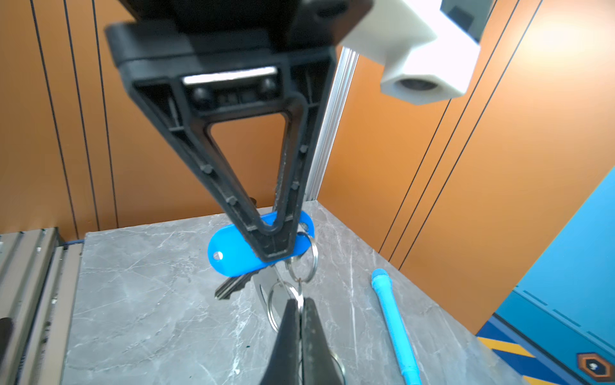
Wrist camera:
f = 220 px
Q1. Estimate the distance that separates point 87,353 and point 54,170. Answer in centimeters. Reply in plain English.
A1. ~34.5 centimetres

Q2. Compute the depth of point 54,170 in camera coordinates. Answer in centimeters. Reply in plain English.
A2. Maybe 43.7 centimetres.

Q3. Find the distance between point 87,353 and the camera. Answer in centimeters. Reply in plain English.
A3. Roughly 30.6 centimetres from the viewpoint.

